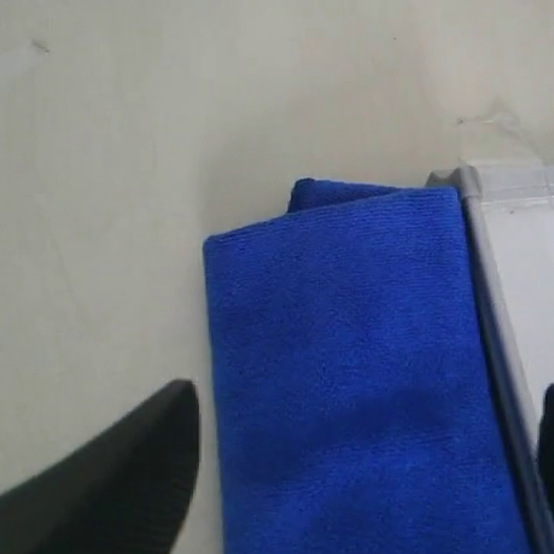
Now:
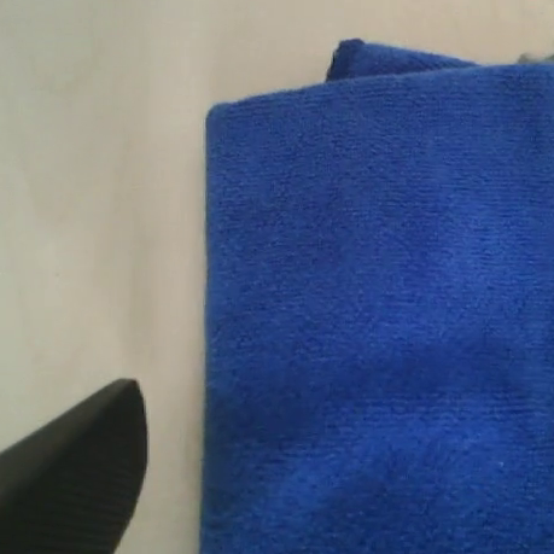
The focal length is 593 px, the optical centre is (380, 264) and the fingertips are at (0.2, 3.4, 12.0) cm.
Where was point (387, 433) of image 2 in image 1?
[350, 466]
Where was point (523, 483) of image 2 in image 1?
[451, 492]
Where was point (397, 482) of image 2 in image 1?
[360, 501]
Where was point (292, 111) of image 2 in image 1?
[265, 238]
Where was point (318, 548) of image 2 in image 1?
out of view
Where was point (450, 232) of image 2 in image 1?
[384, 313]
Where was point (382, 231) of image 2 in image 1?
[335, 318]
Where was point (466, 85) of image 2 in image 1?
[385, 208]
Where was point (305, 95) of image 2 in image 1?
[274, 225]
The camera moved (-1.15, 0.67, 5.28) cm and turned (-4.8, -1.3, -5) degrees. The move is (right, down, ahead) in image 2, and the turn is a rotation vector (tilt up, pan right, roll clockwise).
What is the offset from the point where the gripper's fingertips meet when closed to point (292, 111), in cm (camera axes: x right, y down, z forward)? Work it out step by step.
Same point in image 1: (265, 238)
Lens distortion: small
With the camera's turn undone = (265, 238) rotated by (4.8, 1.3, 5) degrees = (283, 179)
Disparity in y = 179 − 111 = 68 px
Pixels from centre = 179 − 264 = -85 px
Depth = (focal length × move down − pixels from centre × move ahead) ÷ disparity = (593 × 0.67 − (-85) × 5.28) ÷ 68 = (397.31 − (-448.8)) ÷ 68 = 846.11 ÷ 68 = 12.4 cm
Right of the camera = (x − centre x) × depth ÷ focal length = (292 − 380) × 12.4 ÷ 593 = -1.8 cm
Down from the camera = (y − centre y) × depth ÷ focal length = (111 − 264) × 12.4 ÷ 593 = -3.2 cm
Offset = (right, down, depth) − fingertips = (-1.8, -3.2, 12.4) − (0.2, 3.4, 12.0) = (-2.0, -6.6, 0.4) cm
Would closing now pinch that exact spot? no
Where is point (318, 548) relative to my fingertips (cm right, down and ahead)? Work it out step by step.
Same point in image 1: out of view, so can't triangulate
Depth by eye ≈ 10.6 cm
Right of the camera = (x − centre x) × depth ÷ focal length = (318 − 380) × 10.6 ÷ 593 = -1.1 cm
Down from the camera = (y − centre y) × depth ÷ focal length = (548 − 264) × 10.6 ÷ 593 = 5.1 cm
Offset = (right, down, depth) − fingertips = (-1.1, 5.1, 10.6) − (0.2, 3.4, 12.0) = (-1.3, 1.7, -1.4) cm
Would closing now pinch that exact spot? maybe
